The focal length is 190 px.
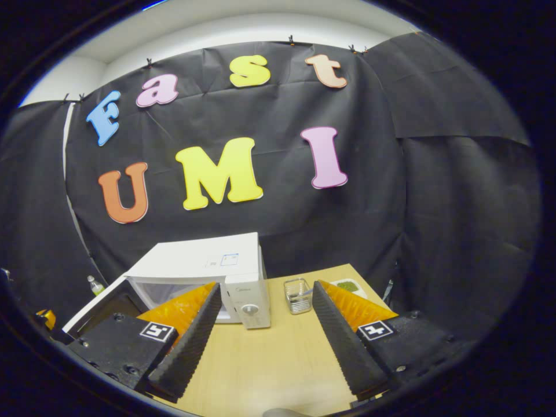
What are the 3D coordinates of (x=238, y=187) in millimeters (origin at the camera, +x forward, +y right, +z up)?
(780, -171, 105)

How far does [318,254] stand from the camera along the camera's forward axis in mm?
870

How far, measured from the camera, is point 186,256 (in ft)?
1.663

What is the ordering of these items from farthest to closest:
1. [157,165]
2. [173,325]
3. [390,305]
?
[390,305]
[157,165]
[173,325]

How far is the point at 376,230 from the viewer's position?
0.869 meters

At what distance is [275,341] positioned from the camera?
395 mm

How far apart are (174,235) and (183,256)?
12.05 inches

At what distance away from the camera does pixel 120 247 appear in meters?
0.696

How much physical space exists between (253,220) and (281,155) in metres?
0.349

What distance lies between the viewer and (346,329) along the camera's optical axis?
71mm

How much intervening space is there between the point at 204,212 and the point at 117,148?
1.979 ft

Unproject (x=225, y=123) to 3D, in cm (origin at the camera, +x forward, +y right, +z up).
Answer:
(70.9, -22.2, 43.1)

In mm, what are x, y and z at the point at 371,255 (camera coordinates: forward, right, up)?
(903, 527, -287)

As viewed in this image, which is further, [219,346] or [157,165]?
[157,165]

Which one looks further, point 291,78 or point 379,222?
point 379,222

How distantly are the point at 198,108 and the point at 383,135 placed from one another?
0.904 meters

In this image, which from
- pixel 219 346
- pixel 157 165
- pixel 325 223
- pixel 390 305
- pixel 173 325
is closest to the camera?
pixel 173 325

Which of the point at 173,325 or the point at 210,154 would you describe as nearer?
the point at 173,325

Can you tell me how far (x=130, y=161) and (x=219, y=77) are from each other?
62.8 centimetres

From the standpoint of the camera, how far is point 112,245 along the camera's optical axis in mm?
683

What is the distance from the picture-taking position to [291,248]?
84.8 cm

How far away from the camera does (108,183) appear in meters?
0.619

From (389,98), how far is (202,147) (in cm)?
101.0
